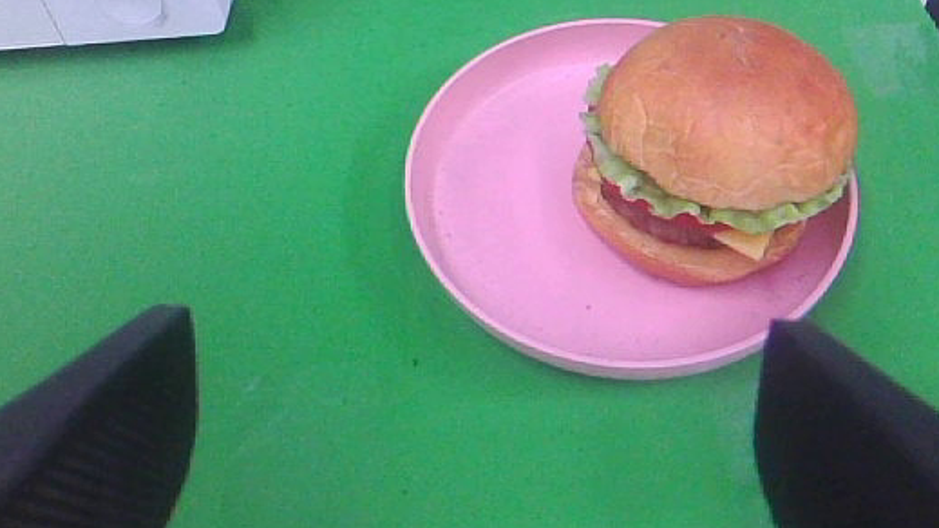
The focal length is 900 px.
Compared with the fingertips, the pink plate @ (503, 210) sits off to the side by 0.015 m to the right.
With respect to the gripper tips, the lateral displacement of the burger @ (719, 147) is 0.095 m to the right.
The burger @ (719, 147) lies ahead of the gripper tips, along the gripper axis, by 0.223 m.
